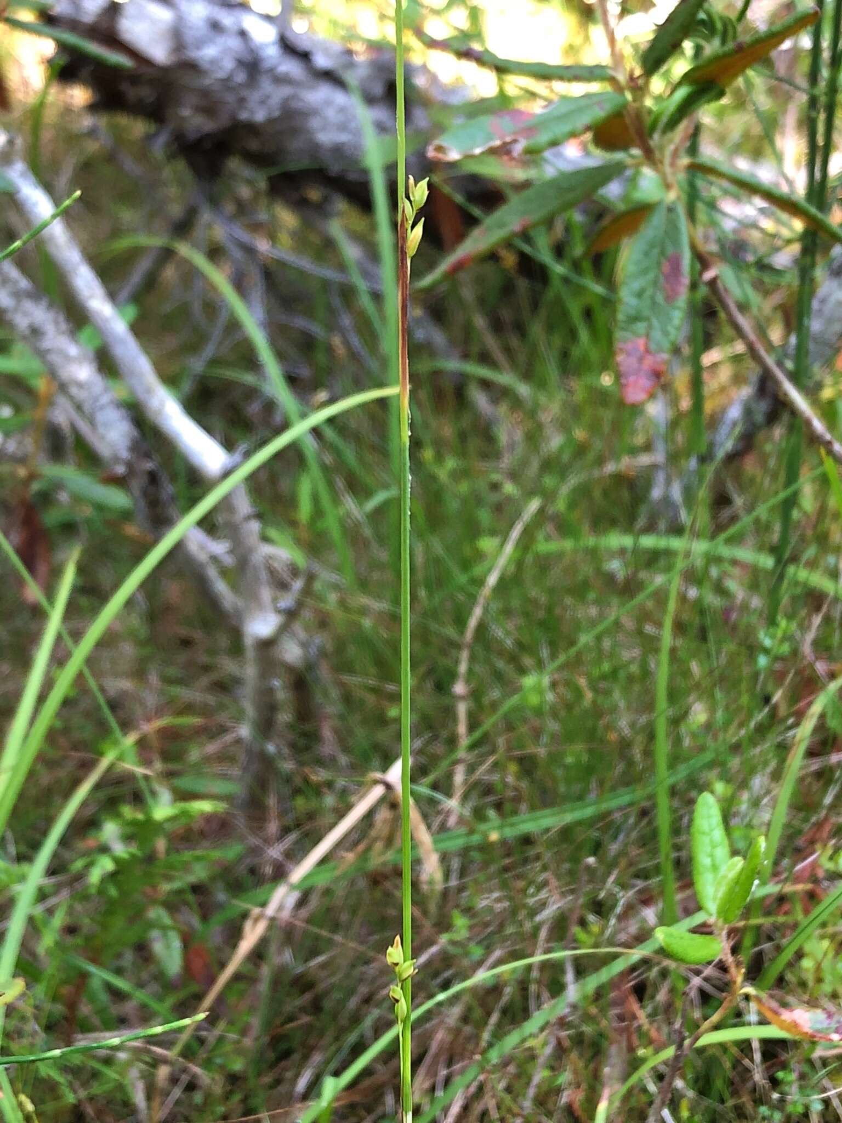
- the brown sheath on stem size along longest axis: 2.2 cm
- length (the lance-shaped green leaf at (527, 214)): 4.1 cm
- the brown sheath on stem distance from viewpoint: 14.5 cm
